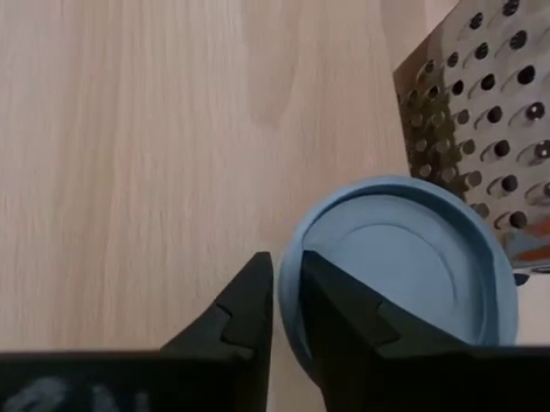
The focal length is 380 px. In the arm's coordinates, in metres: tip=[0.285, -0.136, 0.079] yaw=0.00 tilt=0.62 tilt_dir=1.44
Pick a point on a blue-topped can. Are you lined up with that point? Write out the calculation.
Blue-topped can: pixel (405, 280)
Spot straight below the gripper: (272, 281)
Error right in the image ~ 0.033 m
Error up in the image ~ -0.001 m
Image right, in the arm's axes = (cos(yaw), sin(yaw)) = (cos(0.00), sin(0.00)) = (1.000, 0.000)
Image up, in the arm's axes = (-sin(yaw), cos(yaw)) = (0.000, 1.000)
Move = error right * image right + error up * image up = 0.033 * (1.000, 0.000) + (-0.001) * (0.000, 1.000) = (0.033, -0.001) m
Target = tip + move = (0.285, -0.136) + (0.033, -0.001) = (0.318, -0.137) m
Length of the move = sqrt(0.033**2 + (-0.001)**2) = 0.033 m
Lined up (within 0.02 m)? 0.033 >= 0.02, so no
